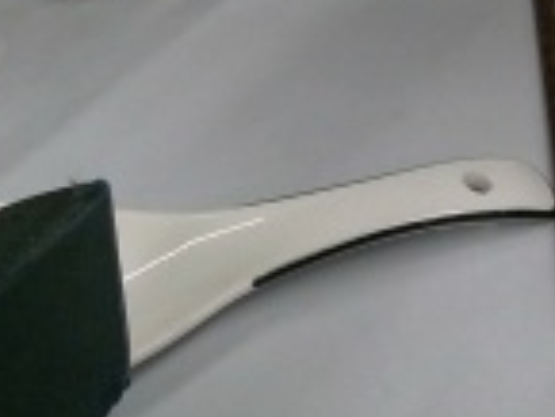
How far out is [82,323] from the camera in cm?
8.5

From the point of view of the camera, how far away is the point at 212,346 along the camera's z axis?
0.541ft

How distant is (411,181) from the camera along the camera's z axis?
17.1 cm

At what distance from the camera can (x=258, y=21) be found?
22.2 cm

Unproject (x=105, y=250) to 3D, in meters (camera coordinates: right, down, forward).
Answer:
(-0.016, 0.004, 0.088)

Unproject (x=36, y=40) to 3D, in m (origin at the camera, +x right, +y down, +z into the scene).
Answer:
(-0.058, -0.042, 0.220)

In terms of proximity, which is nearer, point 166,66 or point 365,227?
point 365,227

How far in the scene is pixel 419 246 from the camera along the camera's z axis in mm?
176

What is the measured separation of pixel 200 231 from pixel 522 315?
0.066 m

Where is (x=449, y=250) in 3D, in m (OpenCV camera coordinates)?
(0.037, 0.009, 0.174)

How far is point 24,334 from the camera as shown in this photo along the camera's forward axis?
0.077 m

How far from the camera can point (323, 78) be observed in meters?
0.208

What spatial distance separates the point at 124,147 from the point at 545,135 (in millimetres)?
98

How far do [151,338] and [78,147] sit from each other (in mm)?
60

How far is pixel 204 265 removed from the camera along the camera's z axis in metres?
0.163

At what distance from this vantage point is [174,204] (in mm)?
187

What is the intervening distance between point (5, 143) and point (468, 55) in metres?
0.112

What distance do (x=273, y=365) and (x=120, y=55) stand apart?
94 mm

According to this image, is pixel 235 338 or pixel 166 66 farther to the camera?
pixel 166 66

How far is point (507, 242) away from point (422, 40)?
67 mm
